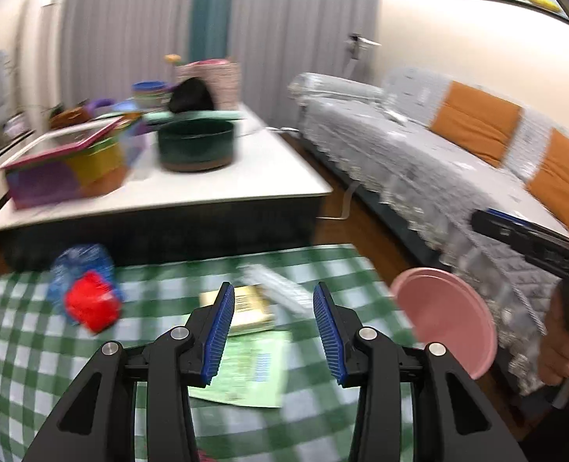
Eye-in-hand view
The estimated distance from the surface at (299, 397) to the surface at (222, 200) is 9.4 inches.
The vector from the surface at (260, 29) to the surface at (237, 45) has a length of 9.8 inches.
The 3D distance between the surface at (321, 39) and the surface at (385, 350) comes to 93.5 inches.
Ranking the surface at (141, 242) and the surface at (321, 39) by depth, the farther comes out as the surface at (321, 39).
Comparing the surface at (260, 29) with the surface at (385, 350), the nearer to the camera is the surface at (385, 350).
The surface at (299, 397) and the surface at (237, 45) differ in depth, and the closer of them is the surface at (299, 397).
